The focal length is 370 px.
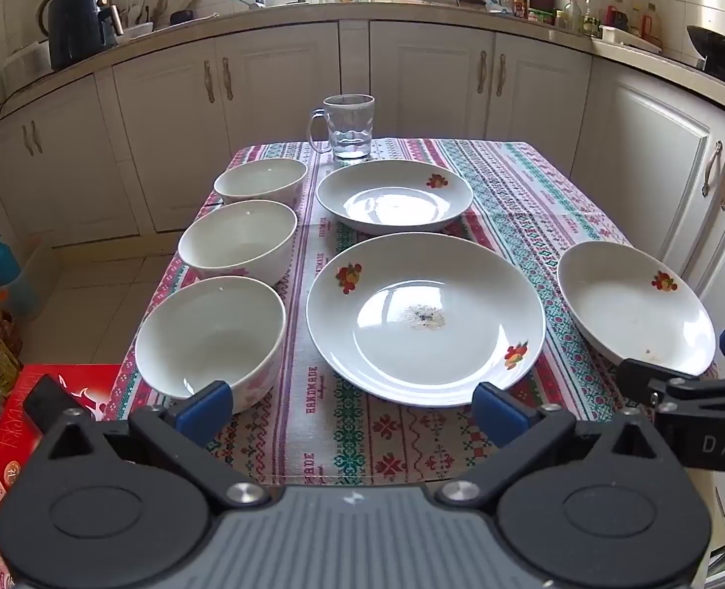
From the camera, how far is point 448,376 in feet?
0.803

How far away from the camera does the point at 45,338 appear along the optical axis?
3.282 ft

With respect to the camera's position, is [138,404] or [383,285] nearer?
[138,404]

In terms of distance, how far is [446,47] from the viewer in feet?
2.865

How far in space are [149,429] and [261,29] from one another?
1090 mm

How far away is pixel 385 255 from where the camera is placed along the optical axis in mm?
325

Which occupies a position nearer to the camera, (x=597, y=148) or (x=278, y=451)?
(x=278, y=451)

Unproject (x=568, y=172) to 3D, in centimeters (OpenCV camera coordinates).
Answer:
(75.3, -44.8, 114.3)

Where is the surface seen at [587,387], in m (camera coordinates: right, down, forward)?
(0.170, 0.070, 0.235)

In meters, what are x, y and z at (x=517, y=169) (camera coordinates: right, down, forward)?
(0.248, -0.201, 0.531)

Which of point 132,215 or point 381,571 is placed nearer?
point 381,571

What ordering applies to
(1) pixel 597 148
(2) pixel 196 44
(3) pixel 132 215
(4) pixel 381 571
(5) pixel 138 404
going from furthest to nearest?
(3) pixel 132 215, (1) pixel 597 148, (2) pixel 196 44, (5) pixel 138 404, (4) pixel 381 571

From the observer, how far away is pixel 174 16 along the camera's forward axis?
1011mm

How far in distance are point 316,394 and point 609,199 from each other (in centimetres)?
113.4

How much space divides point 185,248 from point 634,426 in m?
0.332

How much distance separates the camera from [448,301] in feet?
0.989

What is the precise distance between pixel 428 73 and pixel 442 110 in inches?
5.11

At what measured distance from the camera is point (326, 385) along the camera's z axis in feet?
0.820

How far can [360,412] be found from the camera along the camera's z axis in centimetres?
23.2

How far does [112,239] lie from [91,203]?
0.181 m

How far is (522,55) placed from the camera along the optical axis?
873mm

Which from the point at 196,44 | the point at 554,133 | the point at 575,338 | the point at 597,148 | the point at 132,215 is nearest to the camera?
the point at 575,338

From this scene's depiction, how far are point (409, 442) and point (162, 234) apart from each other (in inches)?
52.37
